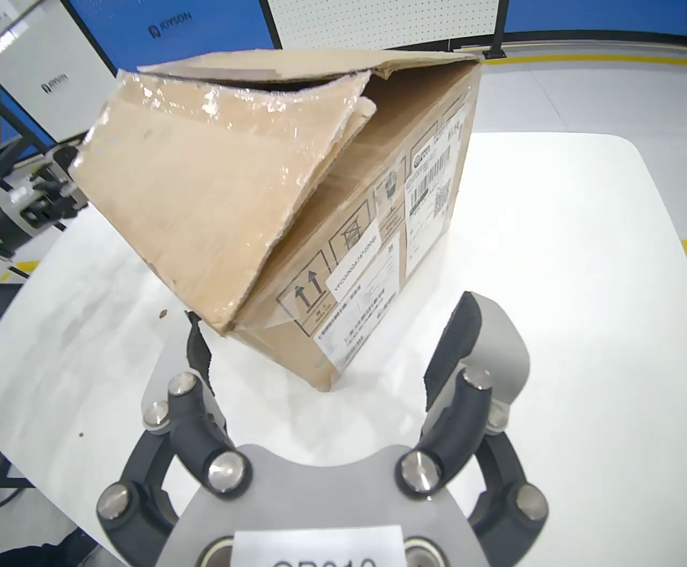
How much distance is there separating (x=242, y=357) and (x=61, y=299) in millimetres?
389

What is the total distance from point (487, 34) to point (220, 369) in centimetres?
251.4

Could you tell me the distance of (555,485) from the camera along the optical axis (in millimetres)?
176

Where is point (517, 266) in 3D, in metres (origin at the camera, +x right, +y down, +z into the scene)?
(0.192, -0.020, 0.260)

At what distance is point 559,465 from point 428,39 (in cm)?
242.8

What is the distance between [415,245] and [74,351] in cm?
47.1

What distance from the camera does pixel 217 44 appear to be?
1.80 meters

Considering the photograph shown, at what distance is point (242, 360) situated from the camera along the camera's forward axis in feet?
0.93

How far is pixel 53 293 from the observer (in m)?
0.44

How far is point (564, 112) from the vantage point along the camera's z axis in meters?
1.20

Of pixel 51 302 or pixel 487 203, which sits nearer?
pixel 487 203

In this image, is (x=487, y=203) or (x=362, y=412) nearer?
(x=362, y=412)

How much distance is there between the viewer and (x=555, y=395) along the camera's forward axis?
202mm

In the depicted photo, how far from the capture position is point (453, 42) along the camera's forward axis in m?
1.66

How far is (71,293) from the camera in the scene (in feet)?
1.39

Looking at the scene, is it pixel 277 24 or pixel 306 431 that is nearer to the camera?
pixel 306 431

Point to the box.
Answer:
(301,205)

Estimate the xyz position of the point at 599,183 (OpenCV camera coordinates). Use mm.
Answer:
(322, -124, 283)
